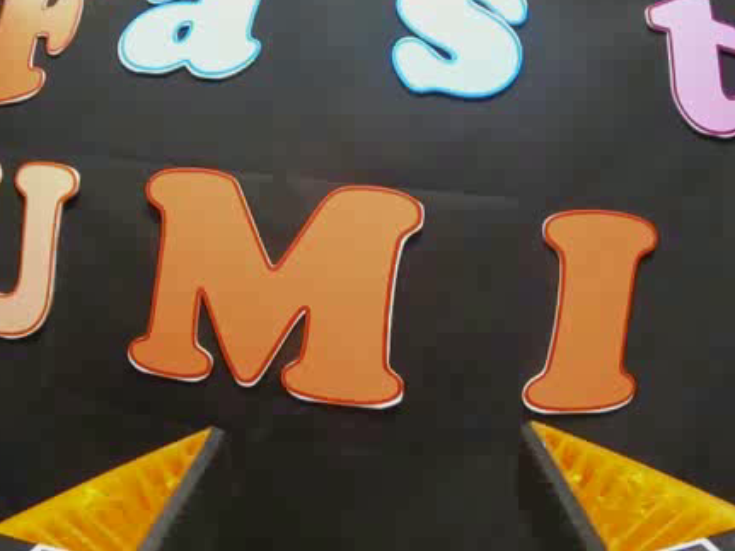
Give the depth of the point at x=480, y=527 relative to the camera. Round it. Don't use digits.
sixty-three centimetres

what depth is the point at x=691, y=198 at
Round it. Don't use digits.
sixty-nine centimetres

how far away is the point at x=328, y=142 from the camera in this shot
Round it. Don't use digits.
seventy centimetres

distance from camera to the point at x=689, y=280? Round it. Don't use digits.
sixty-seven centimetres

I'd like the distance from the camera to the point at x=323, y=258. Round it. Don't use digits.
sixty-eight centimetres

Could you estimate how far the point at x=348, y=173 is from the camera? Round it. Don't use digits.
sixty-nine centimetres

